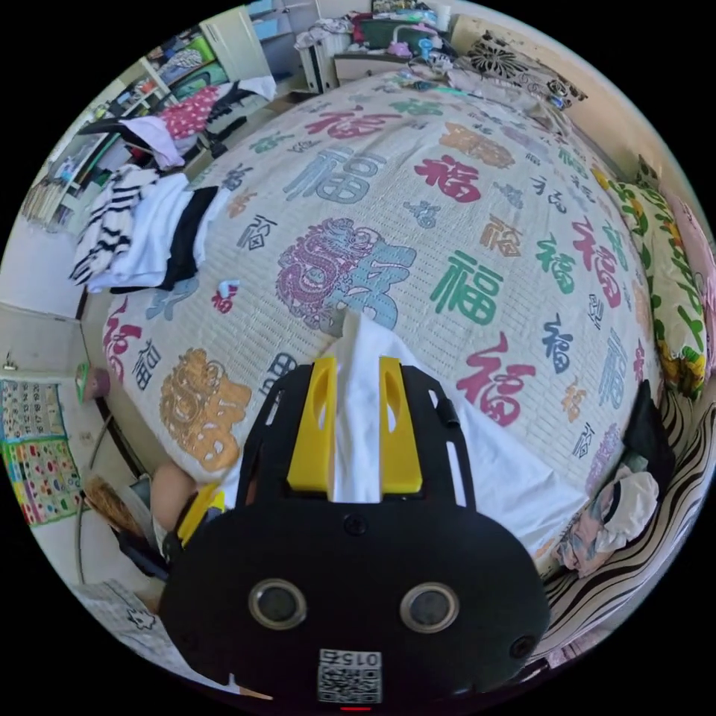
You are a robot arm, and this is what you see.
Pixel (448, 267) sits 24 cm from the camera.
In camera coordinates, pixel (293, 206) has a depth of 26 cm.
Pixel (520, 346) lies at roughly 23 cm from the camera.
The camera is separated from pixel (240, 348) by 26 cm.
